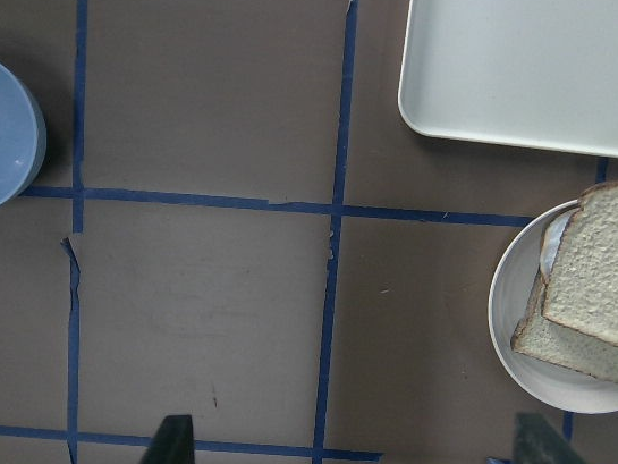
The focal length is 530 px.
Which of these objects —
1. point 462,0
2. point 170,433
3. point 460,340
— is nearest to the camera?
point 170,433

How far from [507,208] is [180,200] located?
30.3cm

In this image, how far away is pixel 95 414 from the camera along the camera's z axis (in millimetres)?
508

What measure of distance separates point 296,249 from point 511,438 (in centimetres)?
28.0

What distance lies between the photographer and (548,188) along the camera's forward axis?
1.602 ft

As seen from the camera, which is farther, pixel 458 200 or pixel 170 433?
pixel 458 200

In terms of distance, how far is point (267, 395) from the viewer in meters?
0.505

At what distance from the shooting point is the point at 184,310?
49.7 cm

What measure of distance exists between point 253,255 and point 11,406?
0.279 m

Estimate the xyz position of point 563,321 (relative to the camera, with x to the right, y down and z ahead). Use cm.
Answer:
(21.9, 7.7, 45.2)

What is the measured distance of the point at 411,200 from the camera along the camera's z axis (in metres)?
0.487

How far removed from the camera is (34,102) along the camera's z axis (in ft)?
1.468

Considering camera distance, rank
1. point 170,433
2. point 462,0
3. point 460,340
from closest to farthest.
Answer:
point 170,433, point 462,0, point 460,340

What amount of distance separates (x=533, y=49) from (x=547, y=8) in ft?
0.121

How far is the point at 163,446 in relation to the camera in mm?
126

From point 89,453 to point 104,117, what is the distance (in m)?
0.324

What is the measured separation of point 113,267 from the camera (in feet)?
1.619

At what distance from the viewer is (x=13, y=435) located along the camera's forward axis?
1.673 feet

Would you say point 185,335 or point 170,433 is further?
point 185,335

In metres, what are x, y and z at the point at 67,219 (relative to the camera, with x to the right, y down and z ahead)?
(-0.225, -0.012, 0.489)

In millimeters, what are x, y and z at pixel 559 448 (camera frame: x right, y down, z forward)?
(59, 51, 122)

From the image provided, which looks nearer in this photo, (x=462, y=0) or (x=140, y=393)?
(x=462, y=0)

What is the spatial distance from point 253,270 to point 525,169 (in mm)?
269
